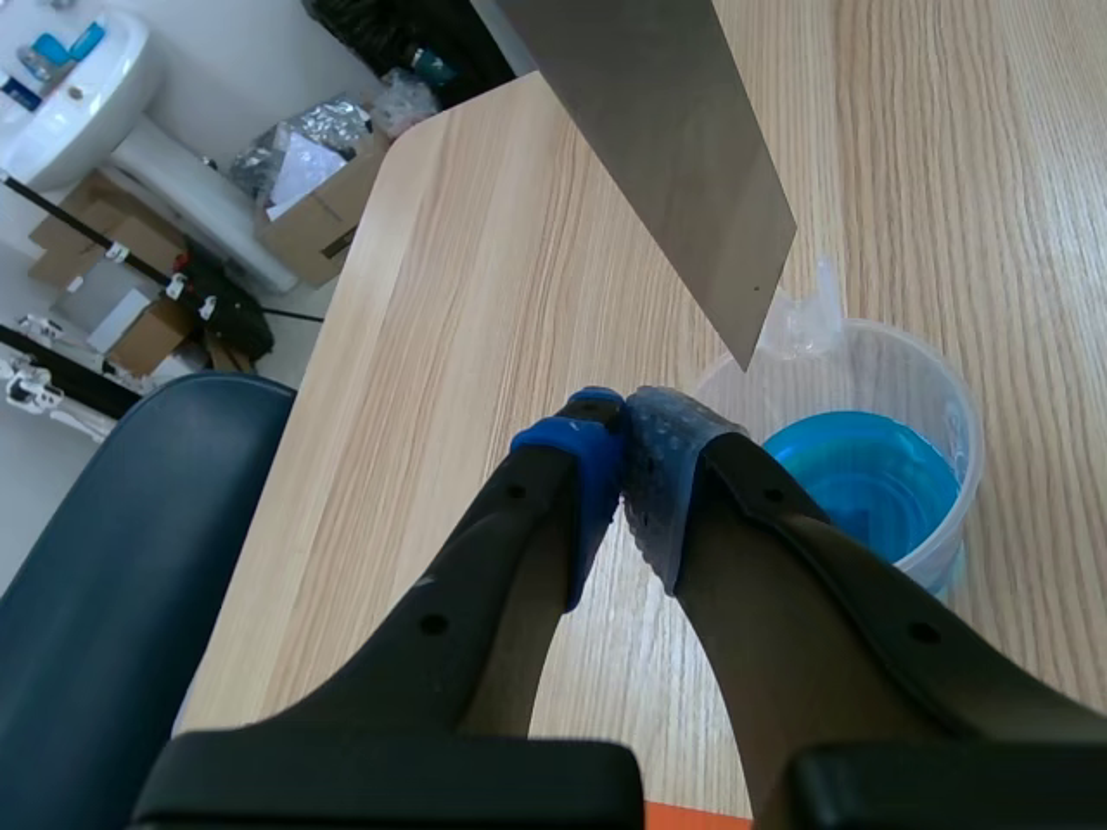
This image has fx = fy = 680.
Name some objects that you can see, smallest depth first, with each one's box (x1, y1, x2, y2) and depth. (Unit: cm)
1. clear plastic cup: [695, 263, 984, 593], 23.3 cm
2. blue liquid: [765, 412, 960, 564], 25.0 cm
3. dark blue chair: [0, 374, 294, 830], 45.7 cm
4. white pedestal sink: [0, 9, 298, 292], 166.5 cm
5. cardboard box: [109, 297, 195, 377], 184.4 cm
6. clear plastic bag: [370, 69, 439, 140], 189.0 cm
7. cardboard box: [29, 171, 178, 254], 189.2 cm
8. cardboard box: [256, 131, 389, 285], 199.7 cm
9. cardboard box: [29, 202, 185, 290], 203.7 cm

